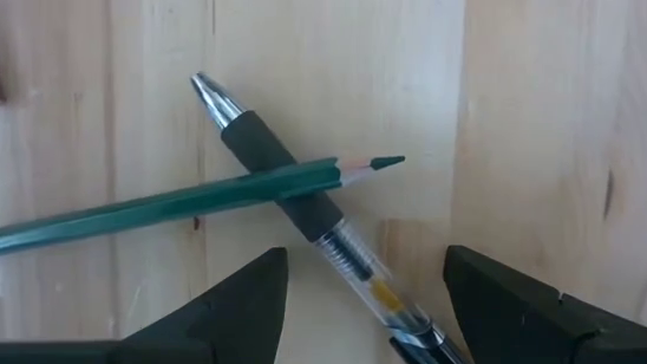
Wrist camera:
**Question:** From where this photo was taken, how far away is the pen at (308, 216)? (in centimeters) No need to be exact.
**Answer:** About 10 cm.

**Question:** How much is the distance from the pen at (308, 216) to the green pencil at (178, 203)? (in centimeters) No need to be exact.
**Answer:** About 3 cm.

**Question:** Q: distance between the spot at pixel (191, 11) and the spot at pixel (214, 323)? (in centimeters) No need to be exact.
**Answer:** About 8 cm.

**Question:** Tell me the distance from the viewpoint to the spot at pixel (214, 323). (in centimeters) No need to be exact.
**Answer:** About 6 cm.

**Question:** Need depth of the green pencil at (178, 203) from the camera. (in centimeters) No need to be exact.
**Answer:** About 10 cm.

**Question:** Find the distance between the spot at pixel (130, 38) and the spot at pixel (452, 307). (in centimeters) No need to be exact.
**Answer:** About 12 cm.

**Question:** How far does the spot at pixel (452, 307) lie from the point of view of this shot? (in centimeters) No need to be exact.
**Answer:** About 10 cm.

**Question:** Using depth, how far is the spot at pixel (478, 169) from the spot at pixel (57, 71)? (in centimeters) No need to be exact.
**Answer:** About 12 cm.

